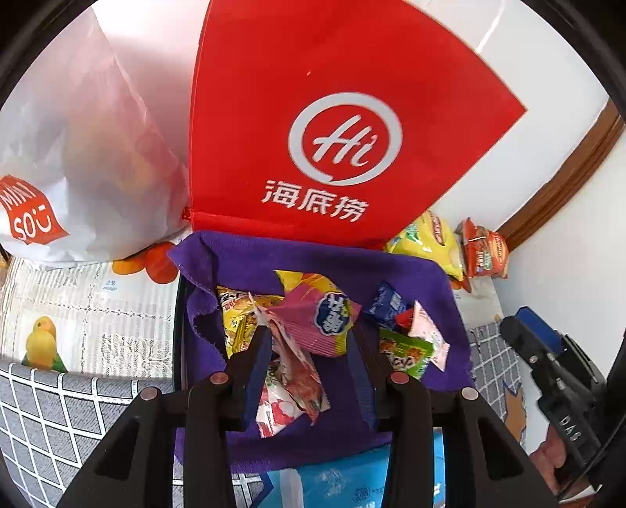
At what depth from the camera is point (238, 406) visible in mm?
68

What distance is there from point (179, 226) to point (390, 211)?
0.225 meters

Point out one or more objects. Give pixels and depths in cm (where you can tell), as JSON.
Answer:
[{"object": "pale pink packet", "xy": [428, 334], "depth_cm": 23.1}, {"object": "green packet", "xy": [403, 351], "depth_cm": 22.2}, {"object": "white plastic bag", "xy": [78, 156]}, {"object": "yellow packet", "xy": [237, 315], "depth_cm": 17.5}, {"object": "small blue packet", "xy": [385, 302], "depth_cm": 27.1}, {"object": "purple cloth", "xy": [250, 258], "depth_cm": 24.1}]

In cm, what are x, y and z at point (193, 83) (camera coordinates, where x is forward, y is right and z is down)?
(9.9, -6.9, -11.4)

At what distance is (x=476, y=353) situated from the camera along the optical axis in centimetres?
30.8

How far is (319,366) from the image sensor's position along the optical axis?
0.721ft

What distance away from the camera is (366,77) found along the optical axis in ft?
0.351

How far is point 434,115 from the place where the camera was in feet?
0.412

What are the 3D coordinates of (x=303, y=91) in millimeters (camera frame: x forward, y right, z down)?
(117, -3, -110)

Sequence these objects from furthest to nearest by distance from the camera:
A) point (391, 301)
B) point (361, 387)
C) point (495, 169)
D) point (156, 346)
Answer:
point (495, 169), point (391, 301), point (156, 346), point (361, 387)

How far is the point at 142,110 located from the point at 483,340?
0.550 m

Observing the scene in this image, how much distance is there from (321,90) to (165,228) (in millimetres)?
197

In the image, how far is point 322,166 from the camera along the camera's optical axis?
0.573ft

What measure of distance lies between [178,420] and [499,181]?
56.7cm

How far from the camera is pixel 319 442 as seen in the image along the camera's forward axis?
173mm

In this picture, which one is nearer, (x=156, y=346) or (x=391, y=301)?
(x=156, y=346)

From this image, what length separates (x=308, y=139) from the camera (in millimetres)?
152

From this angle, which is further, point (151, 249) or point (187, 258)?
point (151, 249)
